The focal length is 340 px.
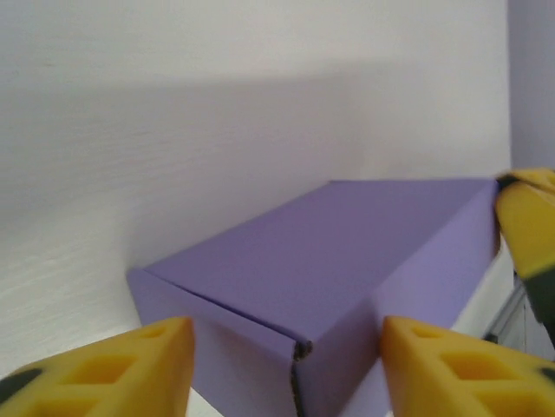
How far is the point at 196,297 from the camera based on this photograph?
10.7 cm

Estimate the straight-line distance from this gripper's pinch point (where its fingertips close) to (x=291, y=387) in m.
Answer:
0.02

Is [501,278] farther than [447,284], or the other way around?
[501,278]

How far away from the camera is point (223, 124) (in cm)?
17.8

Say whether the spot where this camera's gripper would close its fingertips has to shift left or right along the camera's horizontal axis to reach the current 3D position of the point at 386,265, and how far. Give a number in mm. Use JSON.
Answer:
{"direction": "right", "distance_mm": 32}

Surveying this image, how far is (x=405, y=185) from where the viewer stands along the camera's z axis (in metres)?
0.18

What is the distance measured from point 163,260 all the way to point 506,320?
646 millimetres

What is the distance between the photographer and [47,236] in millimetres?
126

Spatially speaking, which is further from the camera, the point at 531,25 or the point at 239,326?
the point at 531,25

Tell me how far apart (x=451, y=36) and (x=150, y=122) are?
384 millimetres

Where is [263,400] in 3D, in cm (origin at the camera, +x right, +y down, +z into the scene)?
(-0.3, 4.9, 8.6)

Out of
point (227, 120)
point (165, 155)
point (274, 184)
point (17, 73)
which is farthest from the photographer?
point (274, 184)

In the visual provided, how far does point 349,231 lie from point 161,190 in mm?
86

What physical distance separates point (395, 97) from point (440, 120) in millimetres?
103

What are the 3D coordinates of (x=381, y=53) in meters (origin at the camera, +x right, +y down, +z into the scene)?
(0.090, -0.130, 0.284)

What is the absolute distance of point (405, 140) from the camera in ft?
1.04

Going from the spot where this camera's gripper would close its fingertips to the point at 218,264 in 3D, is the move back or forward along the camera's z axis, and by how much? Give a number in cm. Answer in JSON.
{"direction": "forward", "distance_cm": 3.8}

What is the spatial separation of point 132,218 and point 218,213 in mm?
45

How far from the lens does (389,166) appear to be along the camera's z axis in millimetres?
300

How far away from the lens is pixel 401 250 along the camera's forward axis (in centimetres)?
11.0

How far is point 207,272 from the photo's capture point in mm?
126

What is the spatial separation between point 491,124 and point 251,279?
1.768 feet

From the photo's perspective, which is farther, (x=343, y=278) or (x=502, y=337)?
(x=502, y=337)

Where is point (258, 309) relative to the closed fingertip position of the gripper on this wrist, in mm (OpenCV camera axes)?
(-6, -7, -1)

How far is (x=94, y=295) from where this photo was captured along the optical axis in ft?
0.45

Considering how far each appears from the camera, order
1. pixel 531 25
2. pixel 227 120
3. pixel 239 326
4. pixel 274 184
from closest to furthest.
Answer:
pixel 239 326 → pixel 227 120 → pixel 274 184 → pixel 531 25

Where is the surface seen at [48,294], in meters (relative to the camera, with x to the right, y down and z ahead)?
(-0.085, 0.032, 0.127)
